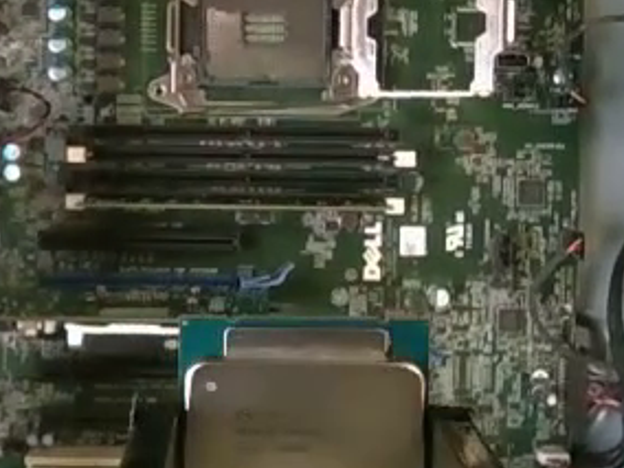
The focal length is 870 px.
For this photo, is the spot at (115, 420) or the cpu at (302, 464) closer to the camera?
The cpu at (302, 464)
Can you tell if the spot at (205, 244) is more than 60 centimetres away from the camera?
Nope
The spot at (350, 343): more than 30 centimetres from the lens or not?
Nope
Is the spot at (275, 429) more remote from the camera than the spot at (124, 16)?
Nope
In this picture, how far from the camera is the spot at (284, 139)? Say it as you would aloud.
Thirty-nine centimetres
